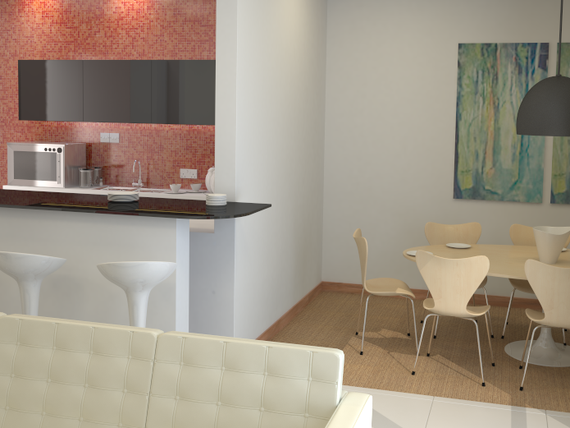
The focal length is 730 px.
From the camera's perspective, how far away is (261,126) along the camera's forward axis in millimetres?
5508

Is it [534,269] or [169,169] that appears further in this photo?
[169,169]

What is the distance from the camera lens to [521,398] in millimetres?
4824

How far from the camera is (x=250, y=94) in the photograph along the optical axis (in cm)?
524

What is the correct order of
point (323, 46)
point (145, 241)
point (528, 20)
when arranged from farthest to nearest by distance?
point (323, 46) > point (528, 20) > point (145, 241)

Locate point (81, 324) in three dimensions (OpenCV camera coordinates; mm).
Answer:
(-873, 469, 3192)

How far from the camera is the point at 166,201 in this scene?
5.05 meters

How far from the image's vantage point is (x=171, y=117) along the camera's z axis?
7482 millimetres

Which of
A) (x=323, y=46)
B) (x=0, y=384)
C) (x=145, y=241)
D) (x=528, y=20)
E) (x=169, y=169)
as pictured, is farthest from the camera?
(x=169, y=169)

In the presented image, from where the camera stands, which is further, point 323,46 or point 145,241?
point 323,46

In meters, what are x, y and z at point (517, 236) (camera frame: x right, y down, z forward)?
(2.04, 0.19, 6.34)

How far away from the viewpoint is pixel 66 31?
8114 millimetres

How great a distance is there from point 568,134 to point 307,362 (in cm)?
324

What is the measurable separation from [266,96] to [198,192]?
228cm

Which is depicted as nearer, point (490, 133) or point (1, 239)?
point (1, 239)

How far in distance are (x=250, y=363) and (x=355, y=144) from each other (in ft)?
15.2

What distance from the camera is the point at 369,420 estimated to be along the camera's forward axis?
2913mm

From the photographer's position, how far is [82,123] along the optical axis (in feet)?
26.9

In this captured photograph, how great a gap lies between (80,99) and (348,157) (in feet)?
9.64

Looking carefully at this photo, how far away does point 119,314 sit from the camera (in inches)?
187

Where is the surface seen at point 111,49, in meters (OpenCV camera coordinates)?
(-1.91, -1.81, 7.97)

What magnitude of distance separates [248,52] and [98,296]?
6.41ft

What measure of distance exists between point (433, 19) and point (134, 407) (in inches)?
201
